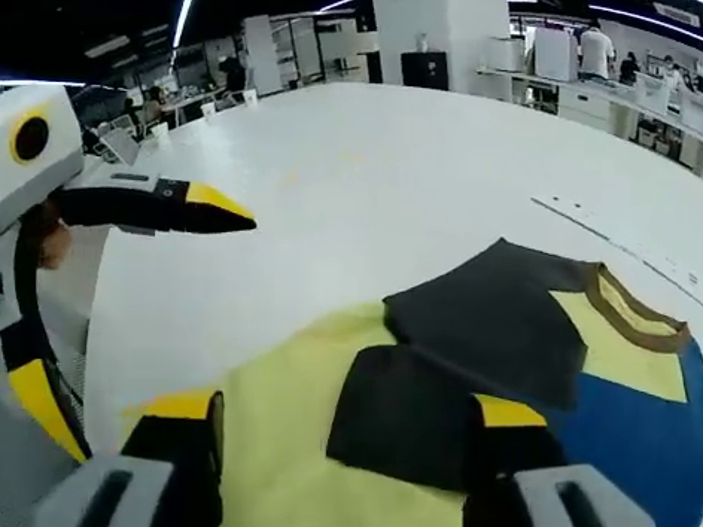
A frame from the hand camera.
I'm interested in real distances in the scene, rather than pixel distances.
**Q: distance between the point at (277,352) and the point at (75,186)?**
Approx. 18.6 cm

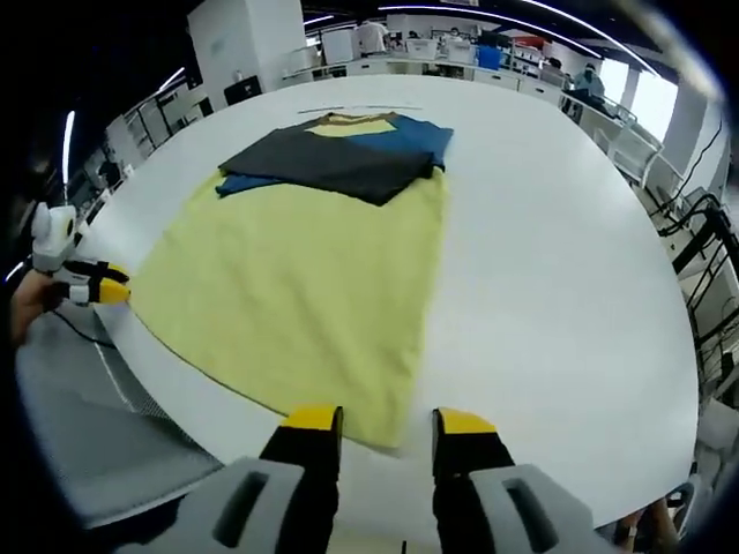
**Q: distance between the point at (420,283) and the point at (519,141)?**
Approx. 33.4 cm

